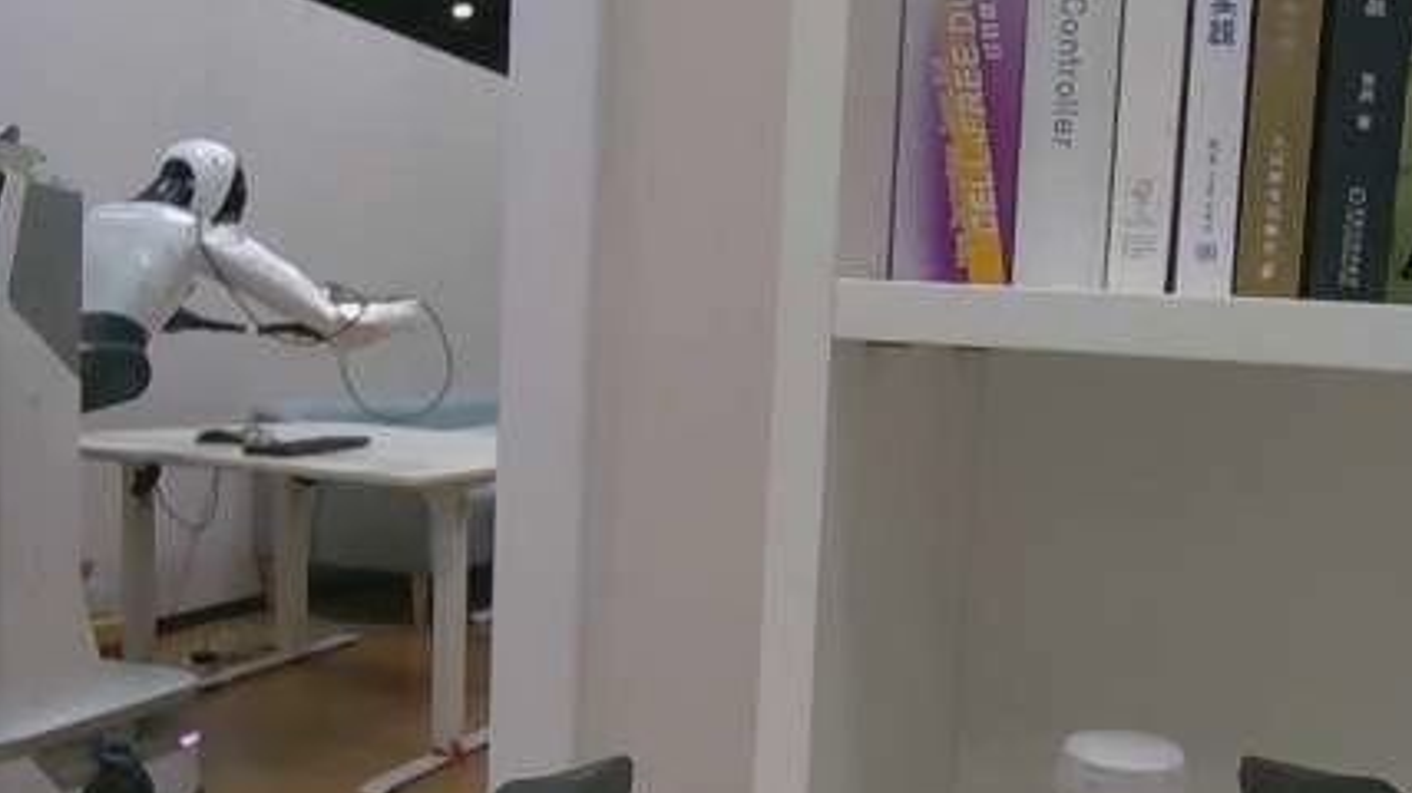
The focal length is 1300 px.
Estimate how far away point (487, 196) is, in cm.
524.1
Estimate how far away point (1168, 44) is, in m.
0.41
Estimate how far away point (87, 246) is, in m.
2.48
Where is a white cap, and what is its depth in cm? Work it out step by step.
Location: (1125, 778)
Endpoints: (1056, 776), (1185, 776)
Span in the image = 1185 − 1056 = 129 px
Physical span ≈ 4.0 cm
Depth = focal length × physical span / span in the image = 1300 × 4.0 / 129 = 40.3 cm
